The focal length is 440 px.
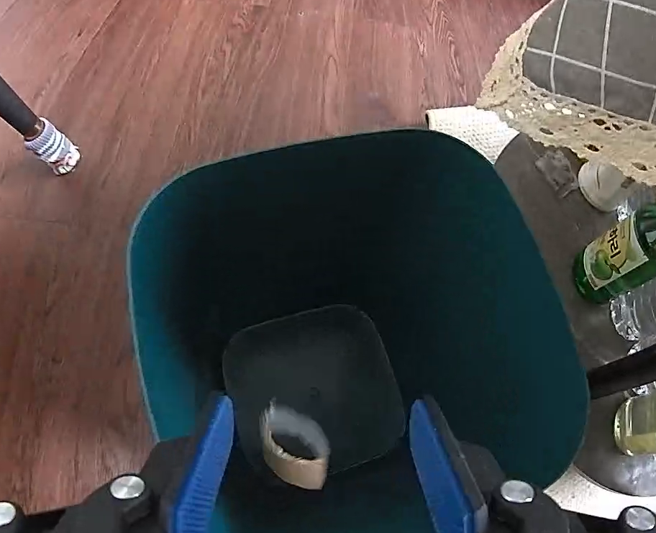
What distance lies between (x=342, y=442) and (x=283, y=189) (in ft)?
0.921

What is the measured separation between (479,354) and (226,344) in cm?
26.0

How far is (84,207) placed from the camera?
1.706 feet

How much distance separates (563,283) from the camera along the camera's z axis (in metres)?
0.410

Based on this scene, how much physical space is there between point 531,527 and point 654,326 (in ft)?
1.539

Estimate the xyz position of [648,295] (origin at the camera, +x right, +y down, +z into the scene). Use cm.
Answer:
(35.9, 2.6, 40.0)

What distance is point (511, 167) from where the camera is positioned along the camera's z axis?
1.497 feet

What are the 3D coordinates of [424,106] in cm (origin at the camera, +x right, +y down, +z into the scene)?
(15.1, -25.4, 65.5)

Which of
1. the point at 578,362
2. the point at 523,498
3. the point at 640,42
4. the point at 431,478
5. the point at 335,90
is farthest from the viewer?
the point at 335,90

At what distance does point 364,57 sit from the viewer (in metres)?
0.683

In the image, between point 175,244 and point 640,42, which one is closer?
point 640,42

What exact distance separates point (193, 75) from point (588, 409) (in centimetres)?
66.7

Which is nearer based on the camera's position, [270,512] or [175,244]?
[175,244]

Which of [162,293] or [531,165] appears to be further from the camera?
[531,165]

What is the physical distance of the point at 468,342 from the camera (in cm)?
32.4

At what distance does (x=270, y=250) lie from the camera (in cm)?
34.0

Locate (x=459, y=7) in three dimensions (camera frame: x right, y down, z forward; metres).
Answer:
(0.280, -0.552, 0.794)

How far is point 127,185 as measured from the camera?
0.540 m

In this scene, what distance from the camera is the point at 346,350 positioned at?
467 mm

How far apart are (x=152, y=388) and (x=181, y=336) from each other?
10.6 centimetres

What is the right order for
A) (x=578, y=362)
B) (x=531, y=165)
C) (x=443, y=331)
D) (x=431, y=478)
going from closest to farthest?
(x=431, y=478) → (x=578, y=362) → (x=443, y=331) → (x=531, y=165)

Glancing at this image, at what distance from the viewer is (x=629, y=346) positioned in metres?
0.395
